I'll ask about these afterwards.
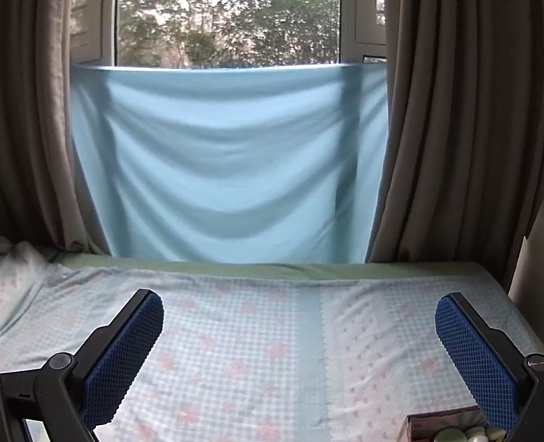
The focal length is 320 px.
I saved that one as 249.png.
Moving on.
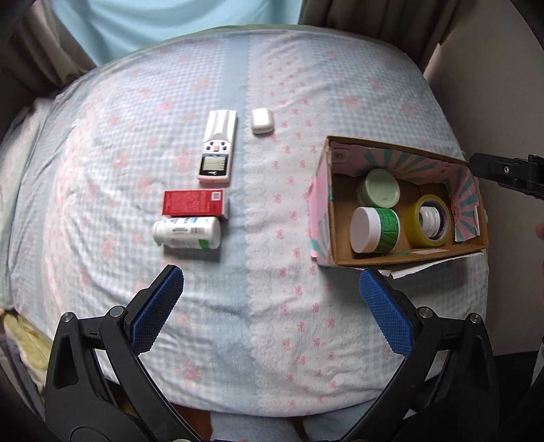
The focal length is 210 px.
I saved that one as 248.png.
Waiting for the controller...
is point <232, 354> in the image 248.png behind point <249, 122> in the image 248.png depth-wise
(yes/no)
No.
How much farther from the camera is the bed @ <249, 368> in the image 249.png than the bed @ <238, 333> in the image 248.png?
0.401 m.
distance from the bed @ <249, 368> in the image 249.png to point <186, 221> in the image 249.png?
0.719 m.
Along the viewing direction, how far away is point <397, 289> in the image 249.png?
0.887 m.
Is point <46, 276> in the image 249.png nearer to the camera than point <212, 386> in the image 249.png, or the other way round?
Point <212, 386> in the image 249.png.
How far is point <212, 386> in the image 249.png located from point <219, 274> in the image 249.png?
0.405 m.
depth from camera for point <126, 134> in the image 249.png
1.122 m.
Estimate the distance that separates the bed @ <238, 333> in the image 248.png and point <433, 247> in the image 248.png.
0.357 m.
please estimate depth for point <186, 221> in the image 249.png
1.255 m.
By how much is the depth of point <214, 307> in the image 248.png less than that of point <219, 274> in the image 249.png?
0.697 m.
